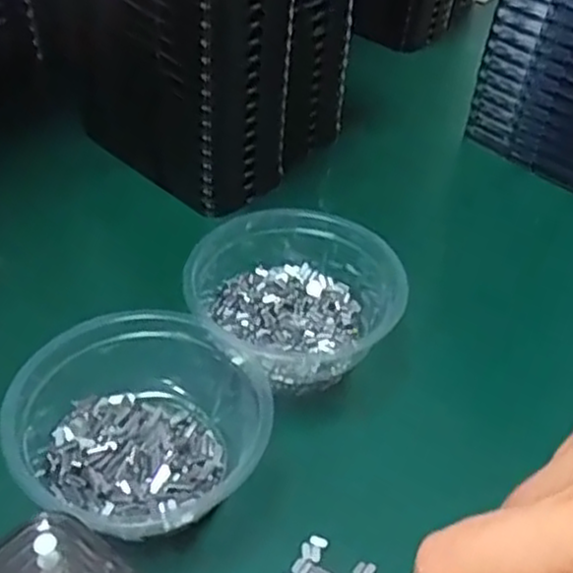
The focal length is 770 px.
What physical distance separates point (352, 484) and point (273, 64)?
0.834 feet

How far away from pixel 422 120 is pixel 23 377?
0.411 metres

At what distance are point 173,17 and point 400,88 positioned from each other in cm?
28.3

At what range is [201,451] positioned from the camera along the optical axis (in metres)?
0.362

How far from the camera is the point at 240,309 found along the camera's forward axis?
1.355 ft

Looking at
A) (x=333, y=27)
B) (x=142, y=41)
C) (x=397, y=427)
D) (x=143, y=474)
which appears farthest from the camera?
(x=333, y=27)

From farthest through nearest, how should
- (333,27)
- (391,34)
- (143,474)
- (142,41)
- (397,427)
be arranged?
(391,34) > (333,27) > (142,41) > (397,427) > (143,474)

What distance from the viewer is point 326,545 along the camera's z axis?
1.116ft

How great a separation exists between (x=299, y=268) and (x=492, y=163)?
226mm

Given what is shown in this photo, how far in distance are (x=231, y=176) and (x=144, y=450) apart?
21.4 centimetres

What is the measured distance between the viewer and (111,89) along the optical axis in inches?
20.53

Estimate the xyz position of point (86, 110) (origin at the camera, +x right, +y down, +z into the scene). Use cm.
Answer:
(-14.6, -12.8, 56.1)

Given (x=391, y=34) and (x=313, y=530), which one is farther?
(x=391, y=34)

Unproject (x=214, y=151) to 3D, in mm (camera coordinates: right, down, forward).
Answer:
(-45, -85, 481)

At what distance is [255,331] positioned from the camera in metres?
0.403

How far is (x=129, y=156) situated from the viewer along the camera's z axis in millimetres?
542

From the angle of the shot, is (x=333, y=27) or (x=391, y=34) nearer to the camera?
(x=333, y=27)

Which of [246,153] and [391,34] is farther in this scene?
[391,34]

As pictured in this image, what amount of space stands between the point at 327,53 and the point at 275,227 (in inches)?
6.31

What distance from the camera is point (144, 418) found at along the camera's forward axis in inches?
14.54

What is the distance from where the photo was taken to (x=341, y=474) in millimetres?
375

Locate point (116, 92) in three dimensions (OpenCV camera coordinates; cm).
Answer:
(-11.4, -13.1, 51.8)

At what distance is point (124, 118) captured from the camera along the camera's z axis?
52.4 centimetres
